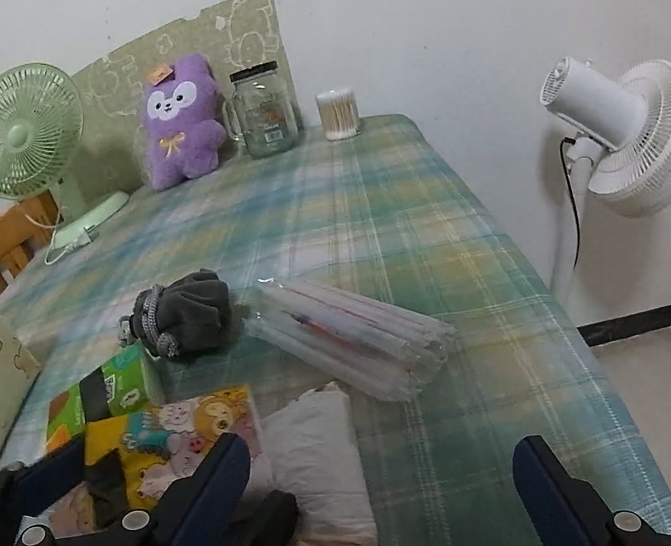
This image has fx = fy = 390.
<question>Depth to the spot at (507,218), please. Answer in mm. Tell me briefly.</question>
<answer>757 millimetres from the camera.</answer>
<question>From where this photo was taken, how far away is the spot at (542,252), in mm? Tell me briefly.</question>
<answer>It's about 799 millimetres away.</answer>
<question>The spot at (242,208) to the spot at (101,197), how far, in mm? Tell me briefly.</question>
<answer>It's about 458 millimetres.</answer>
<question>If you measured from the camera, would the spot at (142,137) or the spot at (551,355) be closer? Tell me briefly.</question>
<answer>I'd say the spot at (551,355).</answer>
